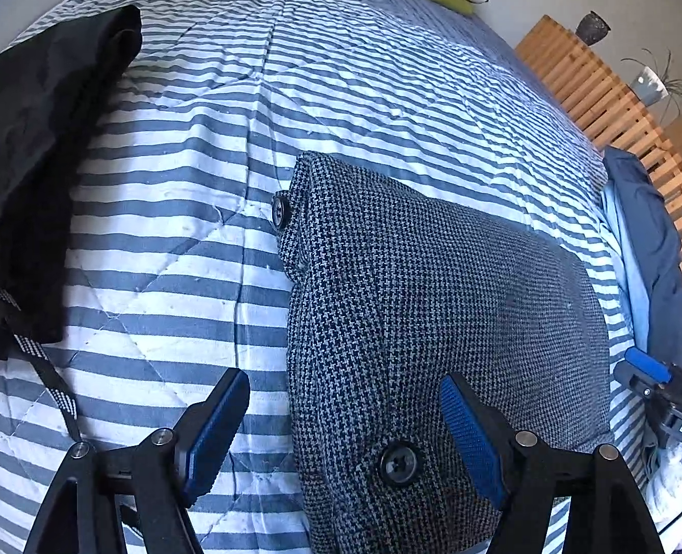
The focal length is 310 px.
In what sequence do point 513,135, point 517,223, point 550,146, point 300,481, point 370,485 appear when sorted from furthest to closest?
point 550,146 > point 513,135 > point 517,223 > point 300,481 > point 370,485

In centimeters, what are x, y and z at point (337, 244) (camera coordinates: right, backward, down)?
(-0.2, -12.7, -1.3)

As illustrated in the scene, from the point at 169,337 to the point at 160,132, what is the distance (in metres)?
0.139

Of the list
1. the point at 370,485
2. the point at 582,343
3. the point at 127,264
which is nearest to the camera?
the point at 370,485

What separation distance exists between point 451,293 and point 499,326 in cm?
3.5

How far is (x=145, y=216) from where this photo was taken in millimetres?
150

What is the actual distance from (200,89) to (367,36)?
0.286 meters

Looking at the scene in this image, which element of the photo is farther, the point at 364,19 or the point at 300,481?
the point at 364,19

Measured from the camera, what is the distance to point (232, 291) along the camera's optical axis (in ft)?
0.507

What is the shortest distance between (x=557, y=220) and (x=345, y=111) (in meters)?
0.286

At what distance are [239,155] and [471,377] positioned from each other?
18.5 centimetres

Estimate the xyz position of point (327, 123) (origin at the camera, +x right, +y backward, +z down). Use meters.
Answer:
(-0.011, -0.233, -0.125)

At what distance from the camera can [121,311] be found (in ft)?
0.421

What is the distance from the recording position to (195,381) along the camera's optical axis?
0.131 m

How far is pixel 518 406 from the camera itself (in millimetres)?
130

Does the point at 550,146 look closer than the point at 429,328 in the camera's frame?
No

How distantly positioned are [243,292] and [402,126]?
8.51 inches

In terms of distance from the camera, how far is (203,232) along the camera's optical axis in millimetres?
160

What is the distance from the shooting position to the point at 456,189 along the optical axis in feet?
0.842

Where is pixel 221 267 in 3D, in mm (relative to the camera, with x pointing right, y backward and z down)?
(-62, -157, -5)

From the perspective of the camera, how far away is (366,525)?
8.3 centimetres

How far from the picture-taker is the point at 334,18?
35.1 centimetres

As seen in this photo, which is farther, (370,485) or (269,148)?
(269,148)
